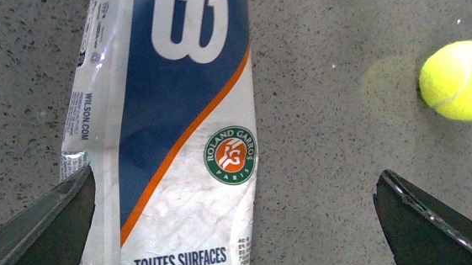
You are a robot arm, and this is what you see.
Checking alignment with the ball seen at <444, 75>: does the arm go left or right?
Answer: right
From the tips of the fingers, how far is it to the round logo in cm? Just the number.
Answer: 4.7
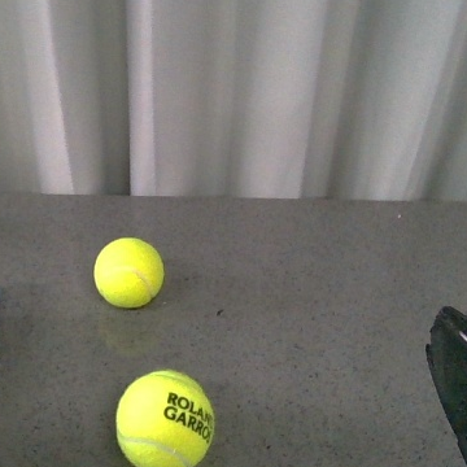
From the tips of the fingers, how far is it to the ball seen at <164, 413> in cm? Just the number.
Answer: 26.2
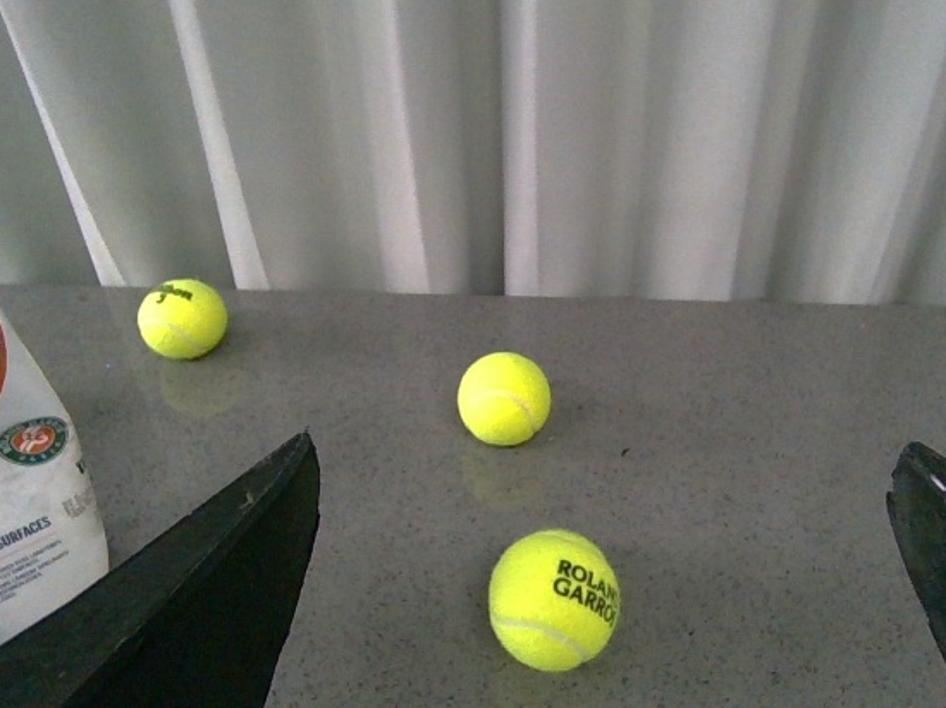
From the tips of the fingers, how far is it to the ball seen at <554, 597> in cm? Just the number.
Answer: 25.9
